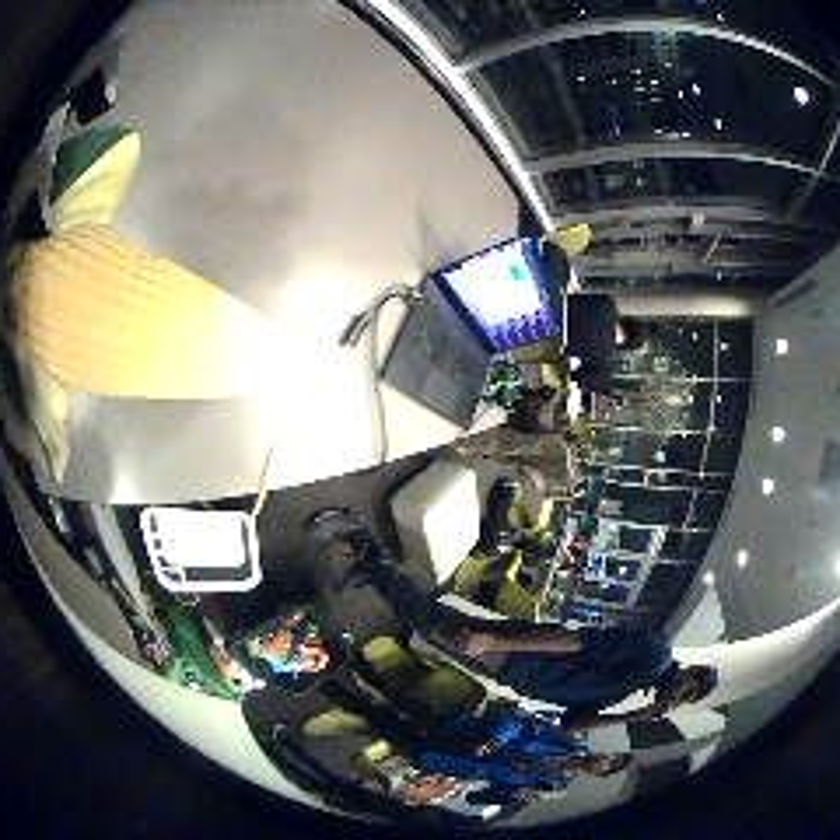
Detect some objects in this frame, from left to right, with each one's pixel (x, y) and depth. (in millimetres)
white chair: [435, 516], 1166 mm
open laptop: [474, 309], 647 mm
green chair: [474, 572], 1944 mm

